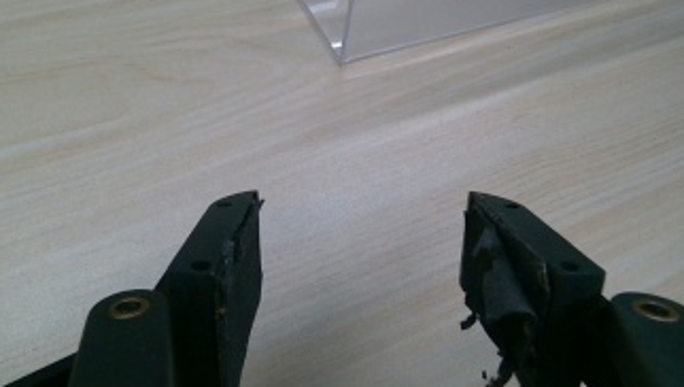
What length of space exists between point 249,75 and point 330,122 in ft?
0.12

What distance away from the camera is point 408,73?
0.19 metres

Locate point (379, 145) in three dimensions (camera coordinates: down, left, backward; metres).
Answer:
(-0.017, -0.013, -0.167)

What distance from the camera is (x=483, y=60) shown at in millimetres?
197

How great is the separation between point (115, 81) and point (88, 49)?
2.1cm

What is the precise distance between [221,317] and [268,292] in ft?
0.21

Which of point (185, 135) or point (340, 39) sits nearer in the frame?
point (185, 135)

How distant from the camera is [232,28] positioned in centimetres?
18.9

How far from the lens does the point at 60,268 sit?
130mm

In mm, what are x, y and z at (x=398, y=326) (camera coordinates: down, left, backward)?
(39, -16, -134)

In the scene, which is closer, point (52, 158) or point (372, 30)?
point (52, 158)

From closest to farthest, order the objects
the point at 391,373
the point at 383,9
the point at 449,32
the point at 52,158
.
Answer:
the point at 391,373 < the point at 52,158 < the point at 383,9 < the point at 449,32

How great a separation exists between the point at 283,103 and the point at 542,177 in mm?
98

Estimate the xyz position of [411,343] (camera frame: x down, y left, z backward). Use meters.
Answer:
(0.043, -0.020, -0.132)

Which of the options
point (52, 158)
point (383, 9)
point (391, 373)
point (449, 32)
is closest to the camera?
point (391, 373)

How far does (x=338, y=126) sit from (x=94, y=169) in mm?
84

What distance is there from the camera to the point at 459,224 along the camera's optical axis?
6.08 inches

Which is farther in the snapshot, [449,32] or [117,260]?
[449,32]

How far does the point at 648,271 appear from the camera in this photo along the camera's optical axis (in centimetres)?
15.4

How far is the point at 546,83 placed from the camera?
0.19m

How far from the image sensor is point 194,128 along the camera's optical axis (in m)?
0.16

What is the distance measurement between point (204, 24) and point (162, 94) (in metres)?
0.04

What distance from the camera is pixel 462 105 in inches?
7.18
